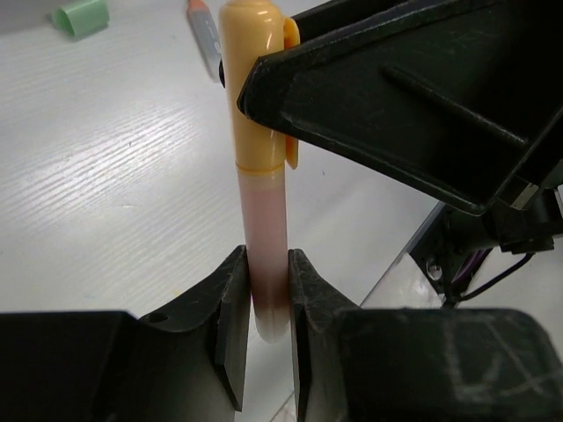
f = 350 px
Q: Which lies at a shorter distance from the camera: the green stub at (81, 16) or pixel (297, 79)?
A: Pixel (297, 79)
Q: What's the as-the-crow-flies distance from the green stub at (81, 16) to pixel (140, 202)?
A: 6.6 inches
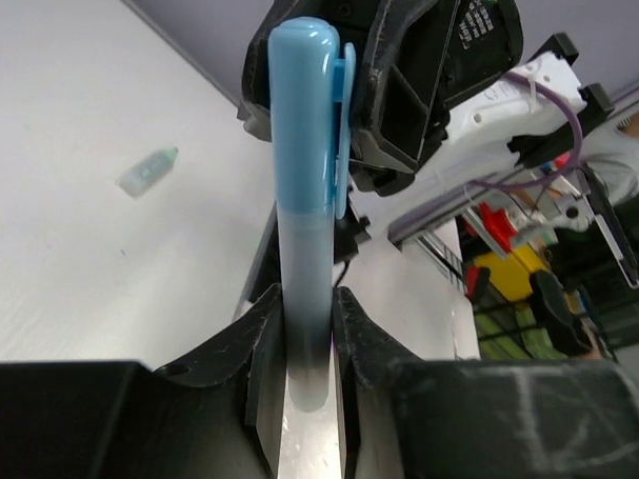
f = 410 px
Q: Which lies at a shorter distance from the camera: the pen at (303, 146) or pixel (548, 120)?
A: The pen at (303, 146)
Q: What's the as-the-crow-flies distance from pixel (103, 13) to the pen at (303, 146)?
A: 24.7 inches
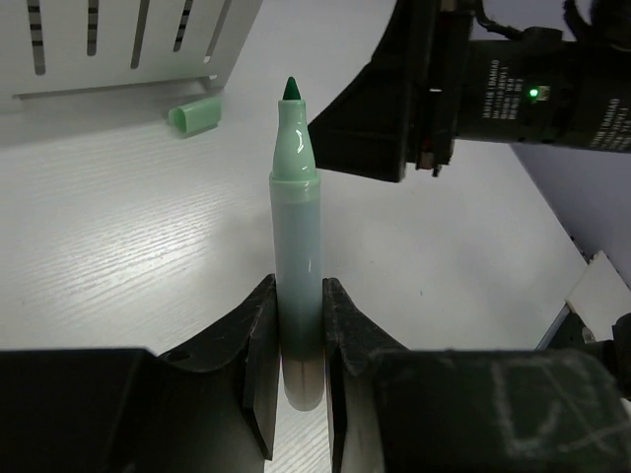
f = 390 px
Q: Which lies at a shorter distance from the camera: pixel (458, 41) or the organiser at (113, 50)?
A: Pixel (458, 41)
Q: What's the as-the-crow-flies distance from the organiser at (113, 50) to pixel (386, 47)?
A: 7.6 inches
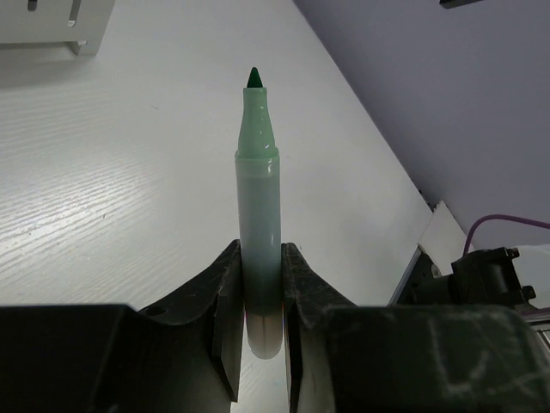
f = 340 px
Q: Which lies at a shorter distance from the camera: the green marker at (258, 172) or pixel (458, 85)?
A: The green marker at (258, 172)
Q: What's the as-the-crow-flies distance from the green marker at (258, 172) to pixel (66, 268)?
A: 7.9 inches
